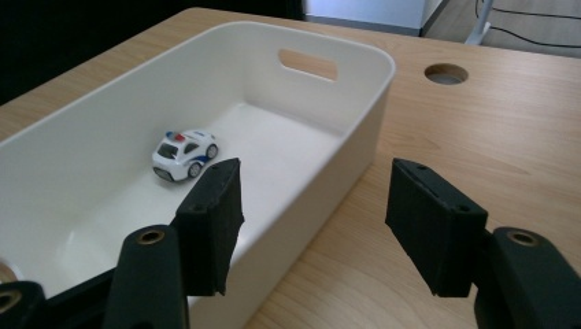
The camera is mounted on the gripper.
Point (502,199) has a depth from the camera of 236mm.
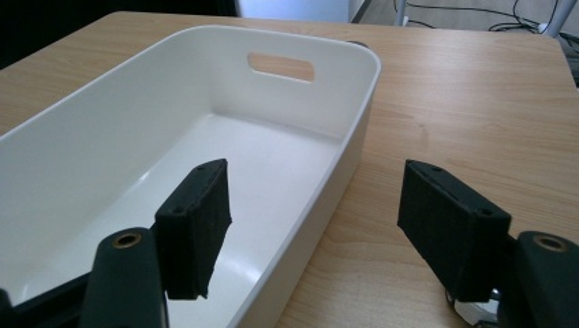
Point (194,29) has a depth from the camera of 290mm.
